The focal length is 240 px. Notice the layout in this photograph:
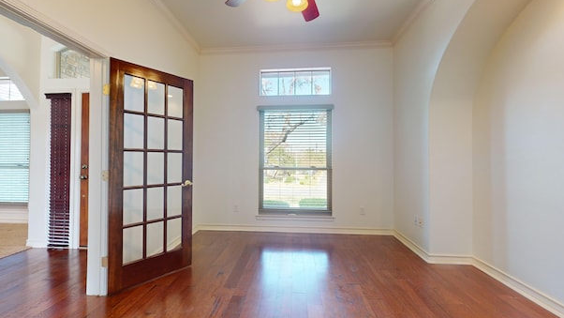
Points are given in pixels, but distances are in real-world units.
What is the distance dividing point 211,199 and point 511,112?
4107 mm

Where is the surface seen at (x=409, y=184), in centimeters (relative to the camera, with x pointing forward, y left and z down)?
(342, -182, 36)

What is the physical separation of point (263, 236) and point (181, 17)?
342cm

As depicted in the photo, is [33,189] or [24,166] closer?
[33,189]

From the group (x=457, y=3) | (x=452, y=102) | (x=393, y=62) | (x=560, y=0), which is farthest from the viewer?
(x=393, y=62)

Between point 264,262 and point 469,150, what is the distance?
2782 mm

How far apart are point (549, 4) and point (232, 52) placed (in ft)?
12.4

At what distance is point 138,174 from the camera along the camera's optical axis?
7.87ft

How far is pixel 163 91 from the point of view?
2570 millimetres

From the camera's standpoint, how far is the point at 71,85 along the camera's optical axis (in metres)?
3.25

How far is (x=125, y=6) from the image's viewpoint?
233cm

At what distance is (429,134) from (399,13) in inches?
66.0

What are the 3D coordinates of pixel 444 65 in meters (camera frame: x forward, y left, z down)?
(2.69, -1.82, -1.05)

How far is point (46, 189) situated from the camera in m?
3.27

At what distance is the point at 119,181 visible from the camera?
217 centimetres

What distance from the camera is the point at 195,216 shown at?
403 centimetres

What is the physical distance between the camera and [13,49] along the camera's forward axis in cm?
301

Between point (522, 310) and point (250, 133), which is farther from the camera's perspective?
point (250, 133)

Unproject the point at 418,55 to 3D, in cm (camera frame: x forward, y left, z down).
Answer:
(317, -180, -136)

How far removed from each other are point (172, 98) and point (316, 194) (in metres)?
2.67

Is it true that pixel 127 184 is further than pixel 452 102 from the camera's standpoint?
No

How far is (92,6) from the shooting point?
196 cm

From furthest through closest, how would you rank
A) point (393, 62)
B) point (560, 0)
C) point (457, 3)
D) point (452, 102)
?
1. point (393, 62)
2. point (452, 102)
3. point (457, 3)
4. point (560, 0)
